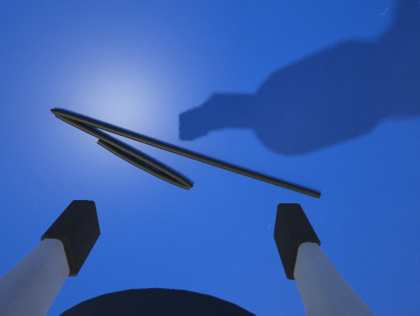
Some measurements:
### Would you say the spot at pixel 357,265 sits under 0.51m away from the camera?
Yep

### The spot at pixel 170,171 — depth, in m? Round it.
The spot at pixel 170,171 sits about 0.21m away.

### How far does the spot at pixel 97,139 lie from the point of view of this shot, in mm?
208mm.

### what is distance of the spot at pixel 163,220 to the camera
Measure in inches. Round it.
9in, roughly.

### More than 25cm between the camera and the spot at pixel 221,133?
Nope

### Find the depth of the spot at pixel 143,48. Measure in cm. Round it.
The spot at pixel 143,48 sits about 18cm away.

